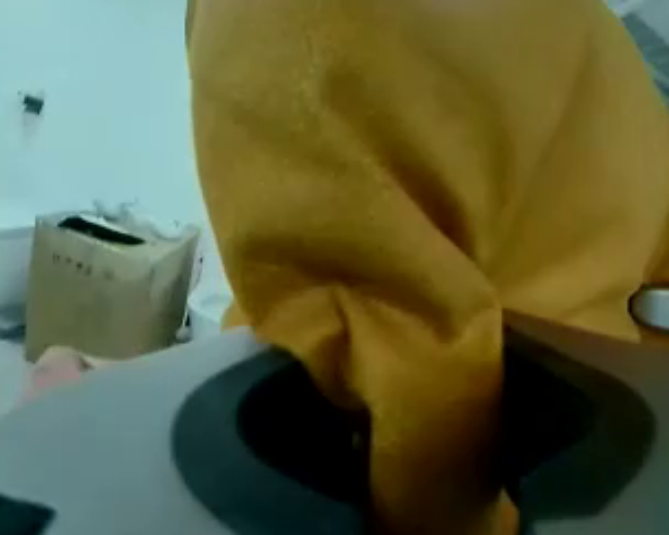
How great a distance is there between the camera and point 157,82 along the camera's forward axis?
1.782m

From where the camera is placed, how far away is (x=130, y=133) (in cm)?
183.6

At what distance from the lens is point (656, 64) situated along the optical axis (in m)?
1.500

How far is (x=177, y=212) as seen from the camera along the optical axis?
1.994m

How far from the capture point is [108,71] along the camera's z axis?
5.627ft

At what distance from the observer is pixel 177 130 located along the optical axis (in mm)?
1876

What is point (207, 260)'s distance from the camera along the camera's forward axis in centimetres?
205.7

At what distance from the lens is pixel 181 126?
1876 millimetres

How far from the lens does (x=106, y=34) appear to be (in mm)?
1645
